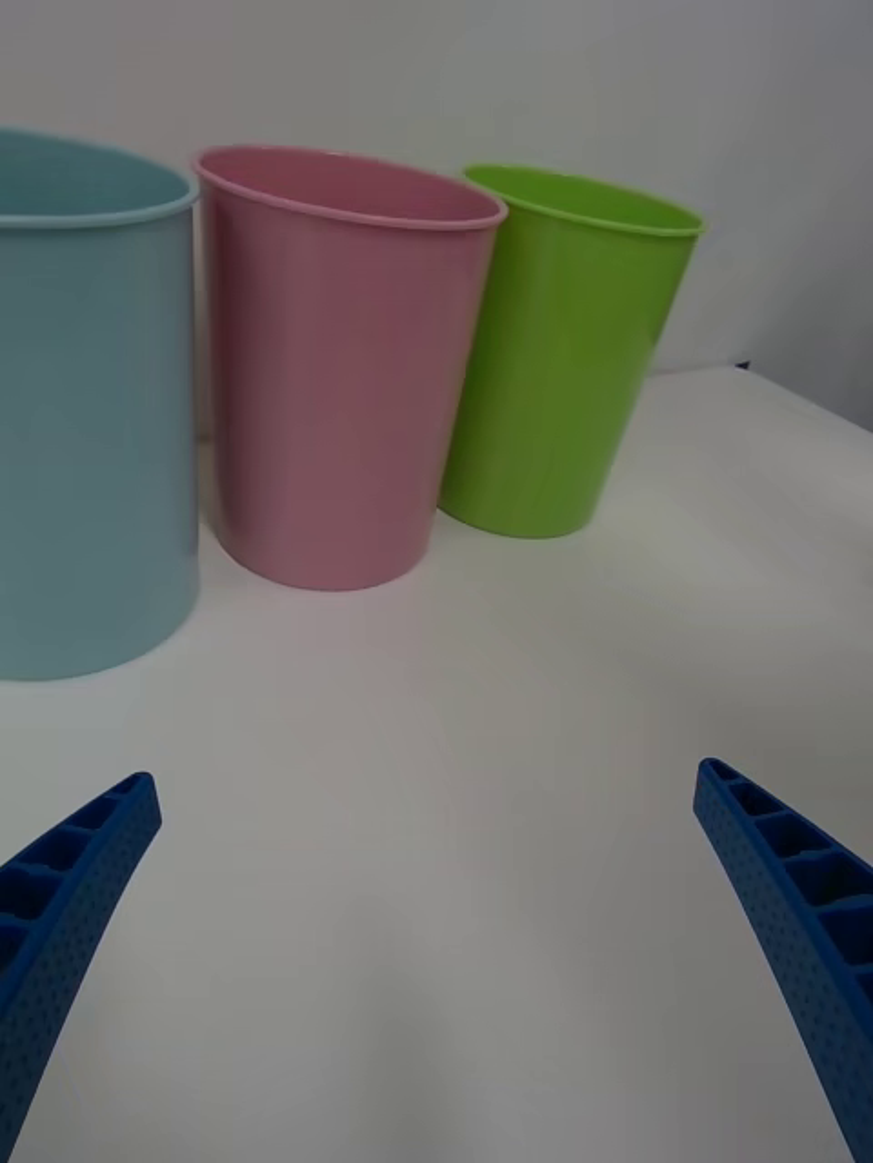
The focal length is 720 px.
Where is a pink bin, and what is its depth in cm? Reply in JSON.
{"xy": [341, 329], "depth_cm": 34.4}
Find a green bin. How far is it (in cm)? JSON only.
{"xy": [573, 304], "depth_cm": 42.5}
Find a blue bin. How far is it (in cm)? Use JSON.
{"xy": [99, 482], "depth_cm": 30.8}
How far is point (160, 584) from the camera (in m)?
0.372
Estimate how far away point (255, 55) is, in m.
0.450
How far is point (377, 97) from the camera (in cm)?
50.3
